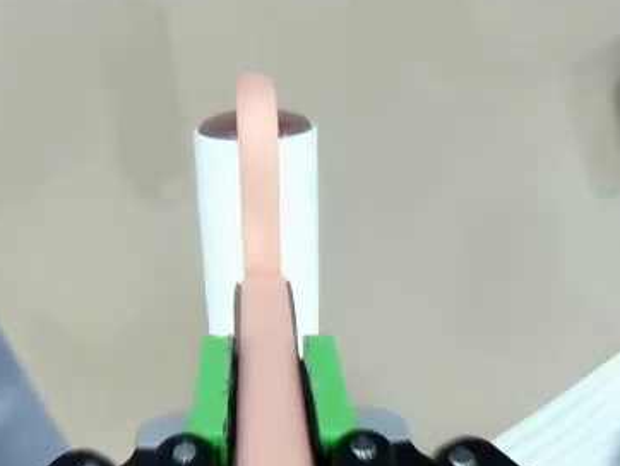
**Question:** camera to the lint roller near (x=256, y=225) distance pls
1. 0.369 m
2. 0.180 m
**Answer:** 2.

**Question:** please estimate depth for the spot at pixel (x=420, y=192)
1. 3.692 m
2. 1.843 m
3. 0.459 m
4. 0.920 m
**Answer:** 3.

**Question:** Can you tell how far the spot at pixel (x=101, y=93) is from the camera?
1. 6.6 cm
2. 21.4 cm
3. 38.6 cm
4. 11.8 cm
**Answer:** 3.

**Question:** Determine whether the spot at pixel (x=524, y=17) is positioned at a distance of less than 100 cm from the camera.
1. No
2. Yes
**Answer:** 2.

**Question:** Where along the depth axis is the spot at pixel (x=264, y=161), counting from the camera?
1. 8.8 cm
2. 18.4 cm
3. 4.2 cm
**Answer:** 2.

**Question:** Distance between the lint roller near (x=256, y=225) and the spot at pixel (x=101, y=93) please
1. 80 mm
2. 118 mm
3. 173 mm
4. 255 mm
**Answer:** 4.

